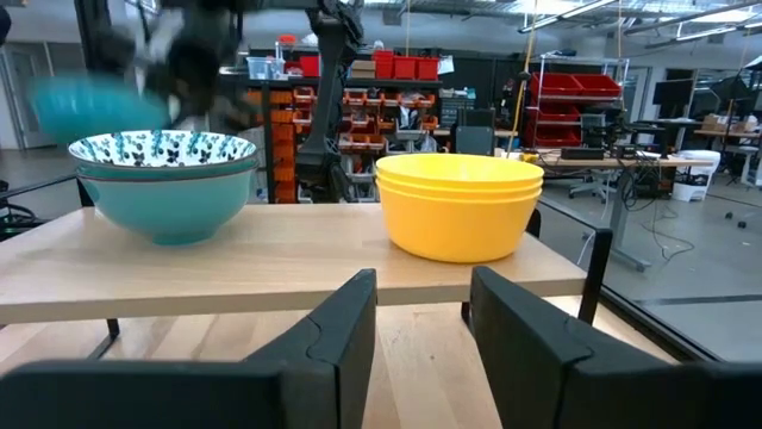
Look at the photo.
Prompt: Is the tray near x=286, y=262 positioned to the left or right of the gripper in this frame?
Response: Left

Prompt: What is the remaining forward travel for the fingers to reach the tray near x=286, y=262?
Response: ~13.5 cm

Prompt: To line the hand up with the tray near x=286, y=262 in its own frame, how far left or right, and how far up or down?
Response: 7.7 cm to the left / 6.4 cm down

